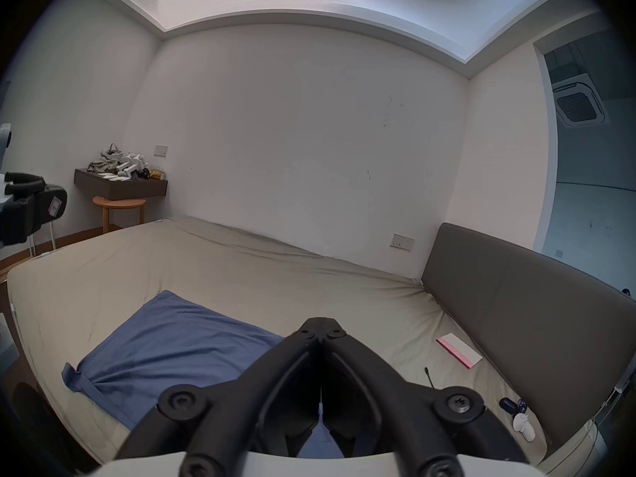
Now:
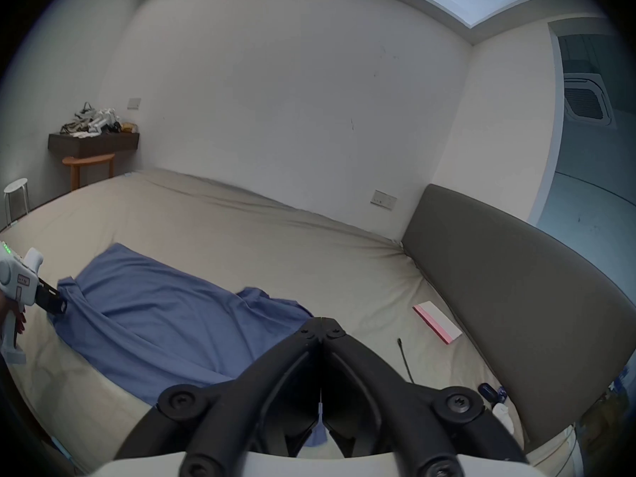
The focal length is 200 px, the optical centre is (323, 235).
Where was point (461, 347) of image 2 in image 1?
[482, 369]
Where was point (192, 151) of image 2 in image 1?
[221, 201]
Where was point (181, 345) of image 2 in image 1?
hidden
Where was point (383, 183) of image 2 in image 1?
[401, 227]
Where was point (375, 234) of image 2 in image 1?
[396, 275]
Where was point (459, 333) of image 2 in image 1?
[480, 357]
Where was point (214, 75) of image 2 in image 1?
[238, 130]
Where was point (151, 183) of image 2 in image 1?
[184, 232]
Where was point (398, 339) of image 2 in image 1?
[425, 368]
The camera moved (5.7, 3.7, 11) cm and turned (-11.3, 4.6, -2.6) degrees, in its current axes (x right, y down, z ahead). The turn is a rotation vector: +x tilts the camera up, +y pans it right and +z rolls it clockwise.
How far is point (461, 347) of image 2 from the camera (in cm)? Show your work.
Same point in image 1: (482, 369)
Lens distortion: too large to triangulate
Estimated depth ≈ 55.3 cm
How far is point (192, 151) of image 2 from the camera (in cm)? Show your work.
Same point in image 1: (221, 201)
Lens distortion: too large to triangulate
Estimated depth ≈ 113.8 cm
